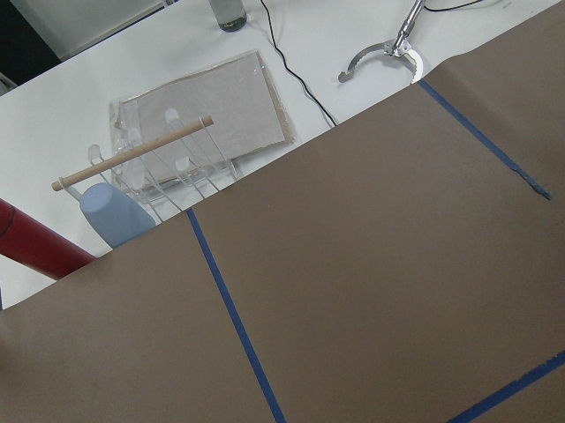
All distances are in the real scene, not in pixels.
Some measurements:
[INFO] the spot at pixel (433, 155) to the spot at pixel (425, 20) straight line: 42.8 cm
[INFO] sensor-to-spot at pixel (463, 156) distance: 55.0 cm
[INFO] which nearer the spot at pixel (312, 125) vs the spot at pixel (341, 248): the spot at pixel (341, 248)
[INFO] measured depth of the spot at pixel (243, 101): 82.7 cm
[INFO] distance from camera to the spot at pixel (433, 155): 56.2 cm
